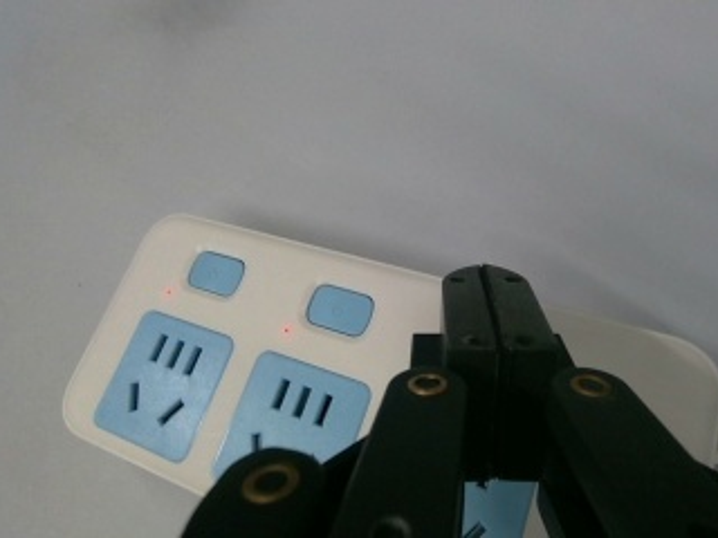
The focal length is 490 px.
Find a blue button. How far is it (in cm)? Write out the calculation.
Location: (339, 308)
Opposite edges: (333, 330), (347, 290)
Span in pixels = sqrt((347 - 333)^2 + (330 - 290)^2) = 42 px
True span ≈ 1.1 cm
Depth = focal length * true span / span in pixels = 490 * 1.1 / 42 = 12.8 cm
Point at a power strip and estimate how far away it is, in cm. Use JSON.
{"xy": [243, 357], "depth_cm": 12.8}
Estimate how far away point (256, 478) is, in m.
0.06
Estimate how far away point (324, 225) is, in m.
0.17
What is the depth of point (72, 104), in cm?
22.5
